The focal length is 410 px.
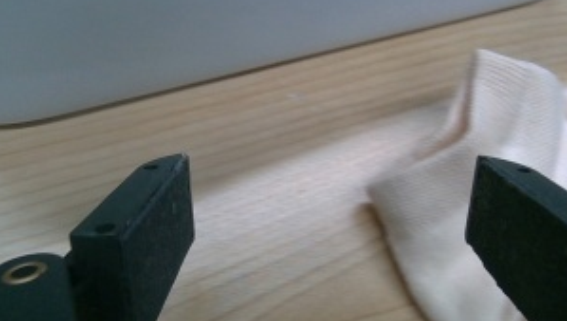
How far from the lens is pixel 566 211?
6.9 cm

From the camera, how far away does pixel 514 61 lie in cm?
13.4

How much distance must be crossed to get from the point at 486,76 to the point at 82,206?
133 millimetres

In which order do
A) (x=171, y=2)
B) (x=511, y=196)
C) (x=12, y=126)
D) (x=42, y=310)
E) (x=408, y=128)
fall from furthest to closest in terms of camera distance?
(x=408, y=128)
(x=12, y=126)
(x=171, y=2)
(x=511, y=196)
(x=42, y=310)

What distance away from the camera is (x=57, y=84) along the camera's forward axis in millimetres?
125

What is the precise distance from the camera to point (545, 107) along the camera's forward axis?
0.445 ft

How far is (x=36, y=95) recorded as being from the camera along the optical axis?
0.413 ft

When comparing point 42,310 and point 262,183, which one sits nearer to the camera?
point 42,310

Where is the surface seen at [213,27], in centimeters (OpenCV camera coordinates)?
(-2.2, -4.2, 13.1)

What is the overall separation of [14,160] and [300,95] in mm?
99

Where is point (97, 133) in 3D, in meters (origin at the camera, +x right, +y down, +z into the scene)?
(-0.062, -0.009, 0.139)

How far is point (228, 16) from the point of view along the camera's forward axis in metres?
0.13

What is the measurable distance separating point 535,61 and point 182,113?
16.0cm

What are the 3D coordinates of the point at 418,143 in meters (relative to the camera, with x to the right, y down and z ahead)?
(0.051, -0.006, 0.154)

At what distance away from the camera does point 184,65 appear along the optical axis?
140 mm

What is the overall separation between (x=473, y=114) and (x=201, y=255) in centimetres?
9.3

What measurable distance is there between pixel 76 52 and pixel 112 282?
7.9 centimetres

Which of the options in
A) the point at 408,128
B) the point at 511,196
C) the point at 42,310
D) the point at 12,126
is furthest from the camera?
the point at 408,128

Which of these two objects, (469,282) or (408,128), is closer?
(469,282)

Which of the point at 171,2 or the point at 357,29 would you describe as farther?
the point at 357,29

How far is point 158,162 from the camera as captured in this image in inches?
3.53

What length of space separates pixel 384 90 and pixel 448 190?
0.06m

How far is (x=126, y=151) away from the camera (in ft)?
0.45
